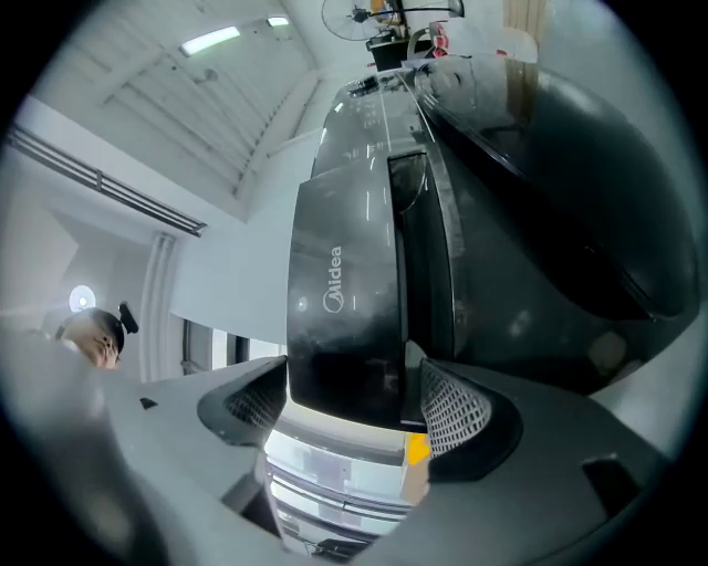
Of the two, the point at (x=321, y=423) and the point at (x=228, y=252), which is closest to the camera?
point at (x=321, y=423)
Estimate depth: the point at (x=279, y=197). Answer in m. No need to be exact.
1.6
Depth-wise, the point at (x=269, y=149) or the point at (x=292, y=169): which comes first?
point at (x=292, y=169)
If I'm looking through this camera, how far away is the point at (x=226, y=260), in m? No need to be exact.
1.7
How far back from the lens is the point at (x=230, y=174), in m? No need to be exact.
1.6
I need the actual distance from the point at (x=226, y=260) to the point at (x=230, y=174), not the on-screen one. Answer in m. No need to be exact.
1.1
